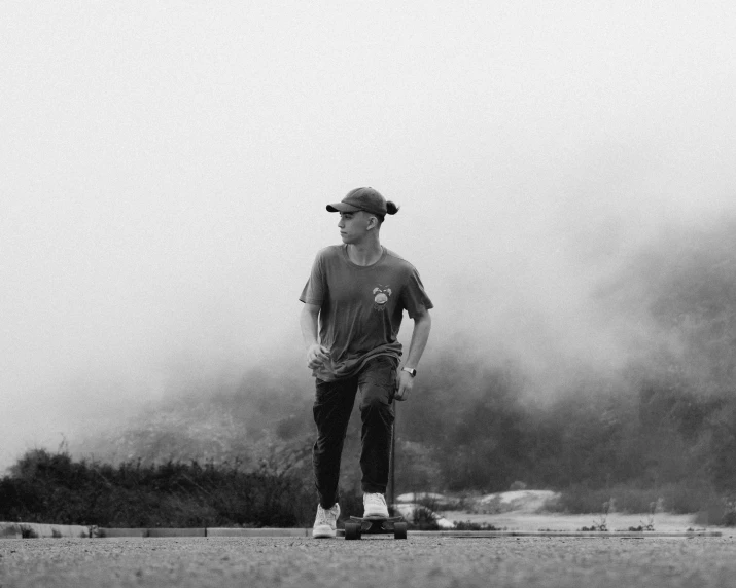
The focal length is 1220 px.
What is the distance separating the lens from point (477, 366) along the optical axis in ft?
137

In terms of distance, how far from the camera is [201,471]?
716 inches

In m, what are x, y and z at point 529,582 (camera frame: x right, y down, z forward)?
(0.44, 0.79, 3.33)

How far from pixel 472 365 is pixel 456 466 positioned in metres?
3.91

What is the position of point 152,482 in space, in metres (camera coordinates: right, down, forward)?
(-3.20, 2.81, 18.22)

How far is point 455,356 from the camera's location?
41.7 m

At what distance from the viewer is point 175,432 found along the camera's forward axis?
38969 mm

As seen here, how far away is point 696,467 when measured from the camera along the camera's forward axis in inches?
1403

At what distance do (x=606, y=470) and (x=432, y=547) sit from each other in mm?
32848

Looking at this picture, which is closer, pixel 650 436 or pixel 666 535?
pixel 666 535

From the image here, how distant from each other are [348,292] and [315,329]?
1.17 ft

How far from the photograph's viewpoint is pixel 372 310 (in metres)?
7.40

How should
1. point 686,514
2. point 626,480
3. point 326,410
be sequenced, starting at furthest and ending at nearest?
1. point 626,480
2. point 686,514
3. point 326,410

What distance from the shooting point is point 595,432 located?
40.1 m

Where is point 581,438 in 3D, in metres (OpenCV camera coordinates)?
(6.95, 4.72, 39.94)

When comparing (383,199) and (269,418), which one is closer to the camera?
(383,199)

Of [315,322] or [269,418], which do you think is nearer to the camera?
[315,322]

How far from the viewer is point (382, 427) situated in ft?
23.7

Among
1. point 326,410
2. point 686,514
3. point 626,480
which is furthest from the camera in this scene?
point 626,480

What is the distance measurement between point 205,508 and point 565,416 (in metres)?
27.3

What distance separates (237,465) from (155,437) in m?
21.1

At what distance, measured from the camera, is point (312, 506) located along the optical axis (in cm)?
1579

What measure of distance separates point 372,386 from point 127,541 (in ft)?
8.41
